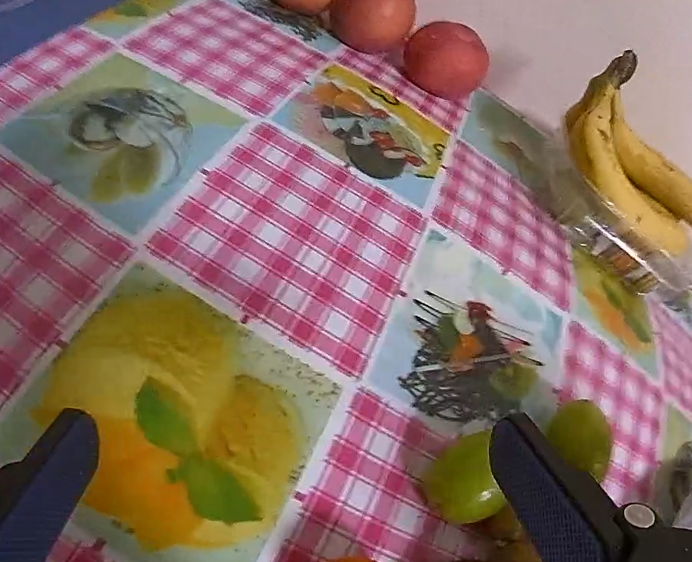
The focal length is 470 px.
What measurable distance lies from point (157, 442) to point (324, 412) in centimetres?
7.6

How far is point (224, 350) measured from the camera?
0.666 ft

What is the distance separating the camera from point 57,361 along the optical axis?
0.545ft

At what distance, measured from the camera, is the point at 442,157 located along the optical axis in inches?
13.64

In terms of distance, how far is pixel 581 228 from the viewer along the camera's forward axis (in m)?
0.365

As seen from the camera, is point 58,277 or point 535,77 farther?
point 535,77

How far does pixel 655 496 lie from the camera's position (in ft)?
0.884

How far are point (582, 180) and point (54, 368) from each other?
1.213 ft

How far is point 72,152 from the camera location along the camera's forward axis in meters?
0.220

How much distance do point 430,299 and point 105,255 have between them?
0.578 feet

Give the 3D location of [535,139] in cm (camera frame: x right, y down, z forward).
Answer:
(20.5, -14.8, 45.8)

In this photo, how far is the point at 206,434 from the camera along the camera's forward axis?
181 millimetres

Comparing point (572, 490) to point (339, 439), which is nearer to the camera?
point (572, 490)

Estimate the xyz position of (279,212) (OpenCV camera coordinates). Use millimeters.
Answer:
(-36, -38, 256)

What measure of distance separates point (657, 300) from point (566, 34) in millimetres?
283

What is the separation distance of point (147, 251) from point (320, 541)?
155mm

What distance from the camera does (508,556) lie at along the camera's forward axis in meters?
0.187

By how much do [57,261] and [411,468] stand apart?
192 millimetres

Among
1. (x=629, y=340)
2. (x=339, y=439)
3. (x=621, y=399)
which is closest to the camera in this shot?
(x=339, y=439)

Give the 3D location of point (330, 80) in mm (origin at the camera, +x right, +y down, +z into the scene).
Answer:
(-9, -155, 342)

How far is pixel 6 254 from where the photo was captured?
17.6cm

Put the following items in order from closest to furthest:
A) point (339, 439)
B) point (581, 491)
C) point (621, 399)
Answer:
point (581, 491), point (339, 439), point (621, 399)

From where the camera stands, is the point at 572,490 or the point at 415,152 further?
the point at 415,152
